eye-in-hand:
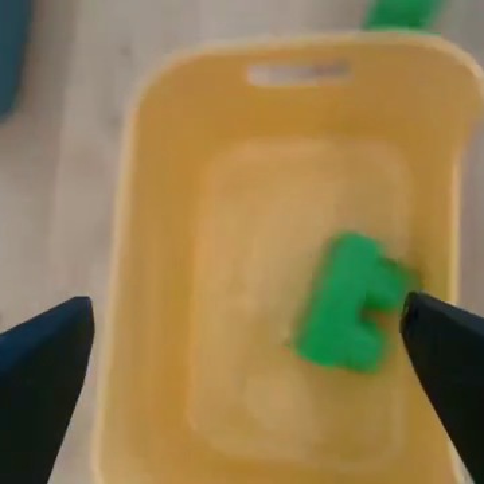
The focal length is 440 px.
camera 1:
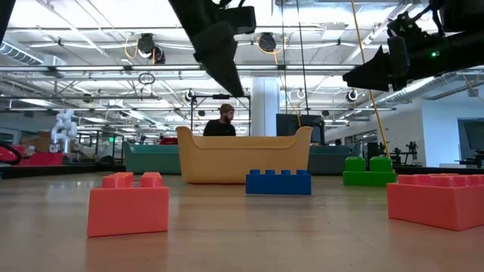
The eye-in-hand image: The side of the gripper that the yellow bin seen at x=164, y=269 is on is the left.
